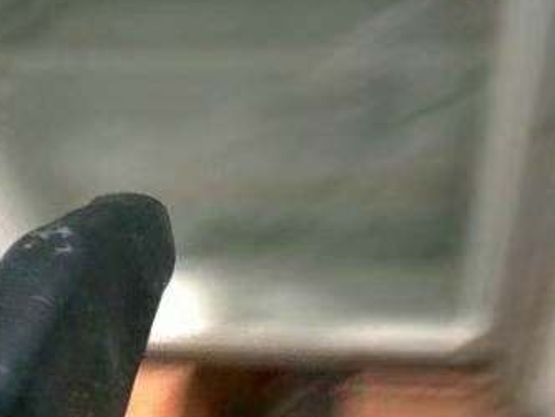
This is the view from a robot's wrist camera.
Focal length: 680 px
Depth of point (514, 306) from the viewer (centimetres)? 46.4 cm.
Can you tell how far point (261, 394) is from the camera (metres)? 0.854 m.
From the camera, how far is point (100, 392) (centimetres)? 7.7 cm.
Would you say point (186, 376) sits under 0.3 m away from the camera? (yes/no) No.
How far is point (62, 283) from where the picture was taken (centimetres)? 7.0 cm.
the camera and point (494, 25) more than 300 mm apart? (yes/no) Yes.
